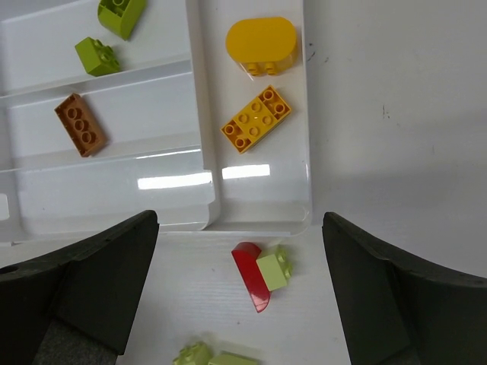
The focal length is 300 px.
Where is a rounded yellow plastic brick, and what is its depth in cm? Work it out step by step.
Pixel: (261, 43)
Opposite edges: (227, 48), (297, 45)
Span in pixels = sqrt((297 - 227)^2 + (48 - 45)^2) = 70 px
Physical span: about 6.2 cm
Distance = focal length * physical span / span in pixels = 300 * 6.2 / 70 = 26.6 cm
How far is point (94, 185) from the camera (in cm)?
33.9
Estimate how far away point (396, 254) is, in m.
0.091
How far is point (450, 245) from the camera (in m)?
0.269
